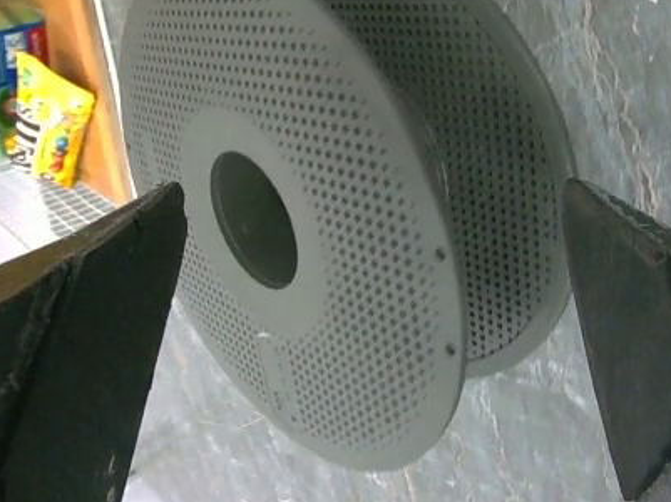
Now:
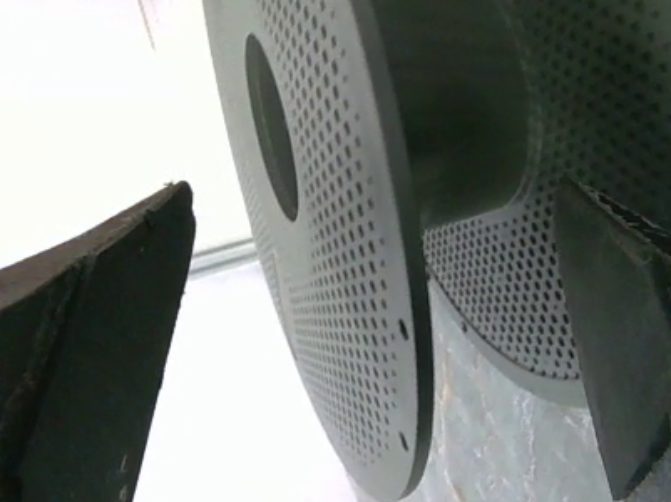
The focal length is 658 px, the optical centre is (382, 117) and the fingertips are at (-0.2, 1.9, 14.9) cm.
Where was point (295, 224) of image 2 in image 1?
[291, 286]
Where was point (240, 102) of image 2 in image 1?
[202, 218]
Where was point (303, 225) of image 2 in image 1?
[312, 277]
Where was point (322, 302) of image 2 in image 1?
[336, 333]
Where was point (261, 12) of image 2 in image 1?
[256, 119]
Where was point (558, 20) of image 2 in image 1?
[440, 90]
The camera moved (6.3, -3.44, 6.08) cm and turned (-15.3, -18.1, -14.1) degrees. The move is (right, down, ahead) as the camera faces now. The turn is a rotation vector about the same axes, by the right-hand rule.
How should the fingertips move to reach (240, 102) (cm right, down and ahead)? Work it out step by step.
Same point in image 1: (202, 218)
Lens distortion: small
Corrected for the turn = (202, 218) rotated by (15.3, 18.1, 14.1) degrees = (416, 21)
Disparity in x = 416 - 240 = 176 px
Pixels from centre = 416 - 382 = 34 px
Depth = (focal length * move right - pixels from centre * move ahead) / disparity = (658 * 6.3 - 34 * 6.08) / 176 = (4145.4 - 206.72) / 176 = 3938.68 / 176 = 22.4 cm
Right of the camera = (x - centre x) * depth / focal length = (240 - 382) * 22.4 / 658 = -4.8 cm
Down from the camera = (y - centre y) * depth / focal length = (102 - 117) * 22.4 / 658 = -0.5 cm
Offset = (right, down, depth) - fingertips = (-4.8, -0.5, 22.4) - (-0.2, 1.9, 14.9) = (-4.6, -2.4, 7.5) cm
Between the fingers? no
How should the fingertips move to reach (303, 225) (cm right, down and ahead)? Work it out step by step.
Same point in image 1: (312, 277)
Lens distortion: small
Corrected for the turn = (312, 277) rotated by (15.3, 18.1, 14.1) degrees = (505, 103)
Disparity in x = 505 - 303 = 202 px
Pixels from centre = 505 - 382 = 123 px
Depth = (focal length * move right - pixels from centre * move ahead) / disparity = (658 * 6.3 - 123 * 6.08) / 202 = (4145.4 - 747.84) / 202 = 3397.56 / 202 = 16.8 cm
Right of the camera = (x - centre x) * depth / focal length = (303 - 382) * 16.8 / 658 = -2.0 cm
Down from the camera = (y - centre y) * depth / focal length = (225 - 117) * 16.8 / 658 = 2.8 cm
Offset = (right, down, depth) - fingertips = (-2.0, 2.8, 16.8) - (-0.2, 1.9, 14.9) = (-1.8, 0.9, 1.9) cm
Between the fingers? no
